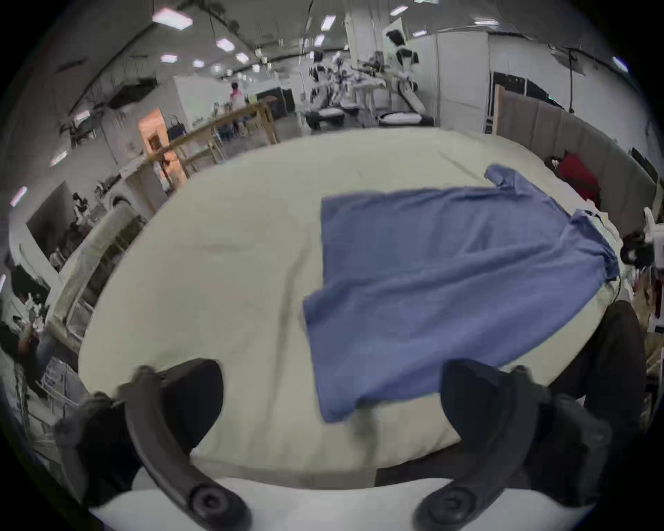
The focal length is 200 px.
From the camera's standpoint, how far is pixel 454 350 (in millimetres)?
153

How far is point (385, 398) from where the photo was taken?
14.9cm

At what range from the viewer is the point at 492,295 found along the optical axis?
17.8cm

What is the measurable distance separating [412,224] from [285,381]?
27.7 cm

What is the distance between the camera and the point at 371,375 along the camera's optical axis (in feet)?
0.518

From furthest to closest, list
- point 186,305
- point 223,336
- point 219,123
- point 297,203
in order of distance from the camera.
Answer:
point 219,123 > point 297,203 > point 186,305 > point 223,336

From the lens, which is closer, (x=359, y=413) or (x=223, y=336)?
(x=359, y=413)

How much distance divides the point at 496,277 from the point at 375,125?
11.890 feet

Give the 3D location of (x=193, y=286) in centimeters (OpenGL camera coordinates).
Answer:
(-24.1, -3.6, -28.6)

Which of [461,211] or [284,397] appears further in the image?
[461,211]

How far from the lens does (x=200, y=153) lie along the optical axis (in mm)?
2038

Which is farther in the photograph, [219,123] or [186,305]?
[219,123]

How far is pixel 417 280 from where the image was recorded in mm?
209

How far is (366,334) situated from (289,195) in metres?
0.362

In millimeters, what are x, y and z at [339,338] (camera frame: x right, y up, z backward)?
(8, -73, -189)

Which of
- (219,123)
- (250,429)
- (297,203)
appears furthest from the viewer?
(219,123)

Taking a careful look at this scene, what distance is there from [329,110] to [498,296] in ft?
12.677

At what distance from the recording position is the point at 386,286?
213 millimetres

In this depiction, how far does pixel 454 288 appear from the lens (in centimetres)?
19.5

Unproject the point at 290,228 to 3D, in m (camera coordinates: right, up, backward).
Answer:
(-0.074, 0.066, -0.338)

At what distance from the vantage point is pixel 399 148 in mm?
579

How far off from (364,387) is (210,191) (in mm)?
768

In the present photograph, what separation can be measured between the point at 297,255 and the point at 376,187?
235mm
